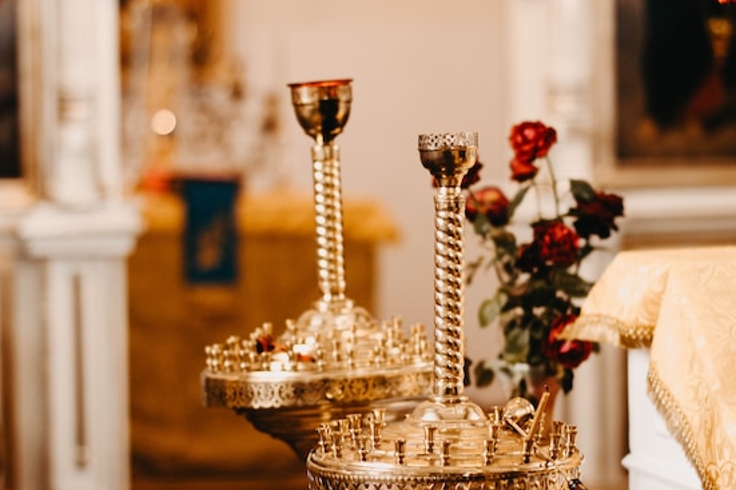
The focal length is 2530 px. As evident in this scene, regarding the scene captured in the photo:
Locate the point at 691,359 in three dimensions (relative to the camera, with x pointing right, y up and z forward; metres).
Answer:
(0.51, -0.18, 4.00)

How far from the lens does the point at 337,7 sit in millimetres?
14441

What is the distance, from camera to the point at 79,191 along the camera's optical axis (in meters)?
9.08

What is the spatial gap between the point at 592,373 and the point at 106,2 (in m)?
2.29

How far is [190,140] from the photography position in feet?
39.0

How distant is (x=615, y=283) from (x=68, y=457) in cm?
502

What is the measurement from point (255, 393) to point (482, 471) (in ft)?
3.31

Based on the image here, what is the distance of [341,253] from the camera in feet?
14.1

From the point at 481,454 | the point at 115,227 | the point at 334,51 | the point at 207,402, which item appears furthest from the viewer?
the point at 334,51

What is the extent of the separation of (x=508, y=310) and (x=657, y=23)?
516cm

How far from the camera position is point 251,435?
1040 cm

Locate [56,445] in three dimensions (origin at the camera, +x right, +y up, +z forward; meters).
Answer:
(-1.12, -0.72, 9.09)

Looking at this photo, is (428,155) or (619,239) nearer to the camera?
(428,155)

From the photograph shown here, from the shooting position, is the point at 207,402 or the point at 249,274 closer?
the point at 207,402

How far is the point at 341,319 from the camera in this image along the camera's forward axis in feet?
13.8

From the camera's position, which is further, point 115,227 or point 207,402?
point 115,227

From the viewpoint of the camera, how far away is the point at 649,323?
13.8ft

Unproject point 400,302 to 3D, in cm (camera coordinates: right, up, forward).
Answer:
(18, -33, 1441)

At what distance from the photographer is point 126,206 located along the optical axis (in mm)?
9165

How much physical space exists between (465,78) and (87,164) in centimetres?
553

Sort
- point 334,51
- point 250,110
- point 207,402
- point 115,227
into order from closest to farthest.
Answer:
point 207,402, point 115,227, point 250,110, point 334,51

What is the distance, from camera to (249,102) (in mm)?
12434

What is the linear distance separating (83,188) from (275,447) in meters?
1.80
